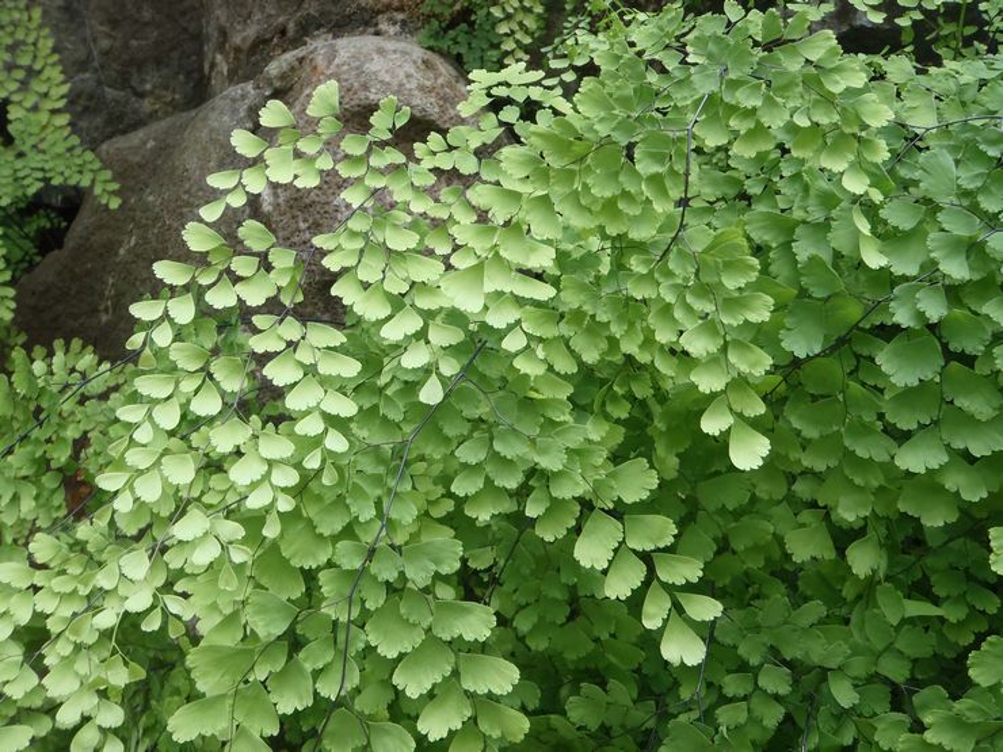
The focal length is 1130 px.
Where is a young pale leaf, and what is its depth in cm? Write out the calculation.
Location: (487, 674)
Endpoints: (460, 668), (518, 680)
Size in the image = sqrt((518 - 460)^2 + (680 - 668)^2) = 59 px
Actual size ≈ 1.9 cm
Distance from the camera = focal length * actual size / size in the image = 1130 * 1.9 / 59 = 36.4 cm
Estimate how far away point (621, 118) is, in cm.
37.3
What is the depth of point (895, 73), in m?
0.43
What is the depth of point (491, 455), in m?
0.38
